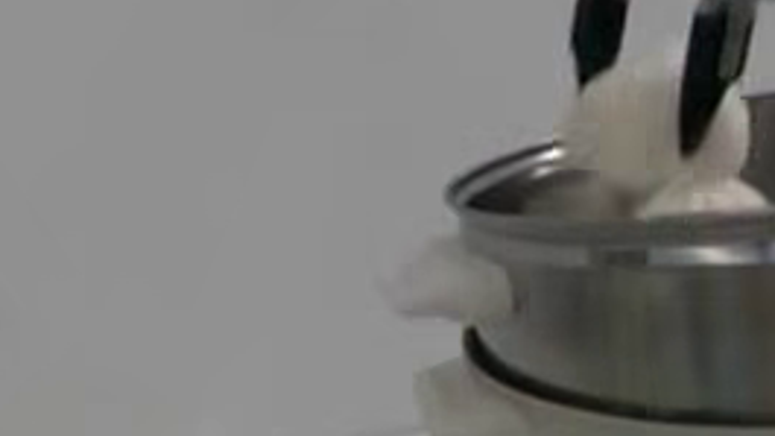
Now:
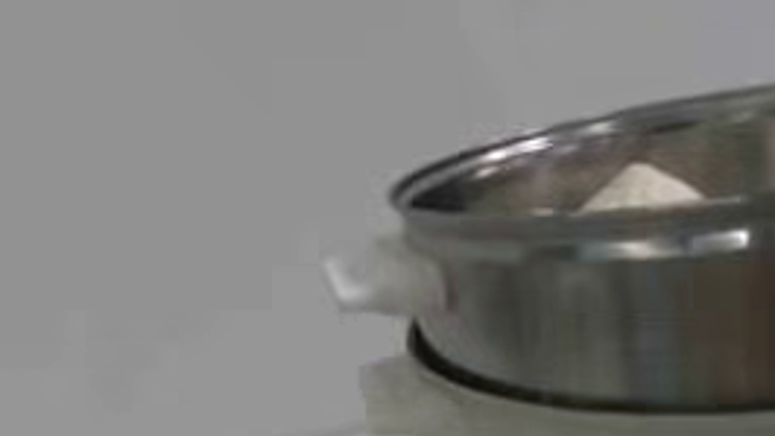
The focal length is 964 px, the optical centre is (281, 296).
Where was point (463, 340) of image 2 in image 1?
[529, 347]
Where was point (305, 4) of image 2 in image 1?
out of view
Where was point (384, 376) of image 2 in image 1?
[439, 381]
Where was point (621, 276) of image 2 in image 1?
[695, 282]
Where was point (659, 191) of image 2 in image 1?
[724, 195]
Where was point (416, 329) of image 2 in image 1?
[474, 334]
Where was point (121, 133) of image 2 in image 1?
[155, 131]
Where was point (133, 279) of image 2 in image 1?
[167, 280]
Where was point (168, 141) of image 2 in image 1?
[203, 140]
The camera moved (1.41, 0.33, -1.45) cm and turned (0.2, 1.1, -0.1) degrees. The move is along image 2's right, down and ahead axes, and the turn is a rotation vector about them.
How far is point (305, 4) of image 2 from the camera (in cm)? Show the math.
Same point in image 1: out of view, so can't triangulate
Depth by eye ≈ 68.5 cm
